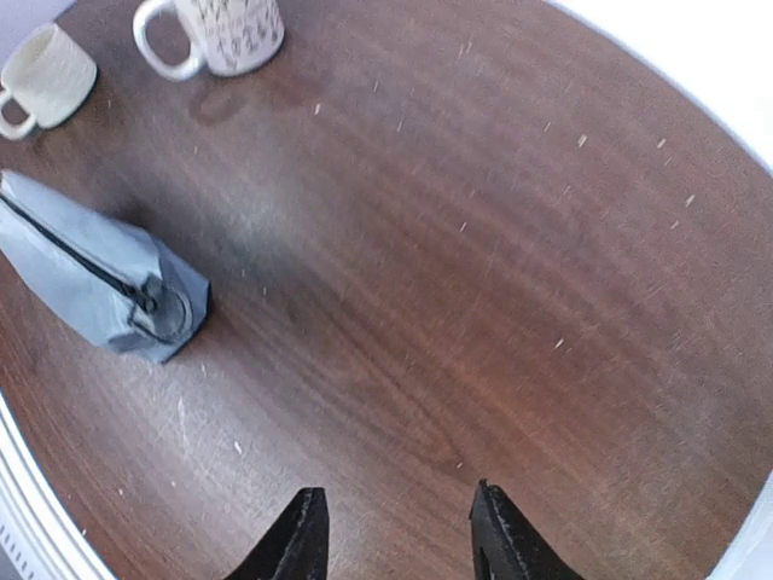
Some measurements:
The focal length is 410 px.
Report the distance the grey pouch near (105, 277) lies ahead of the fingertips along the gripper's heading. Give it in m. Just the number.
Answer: 0.111
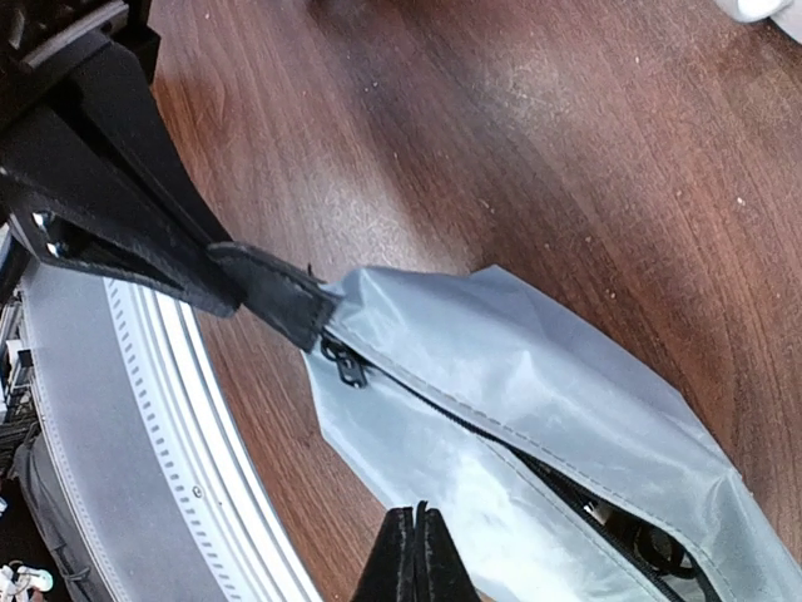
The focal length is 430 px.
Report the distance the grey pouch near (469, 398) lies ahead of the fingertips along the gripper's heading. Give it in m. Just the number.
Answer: 0.018
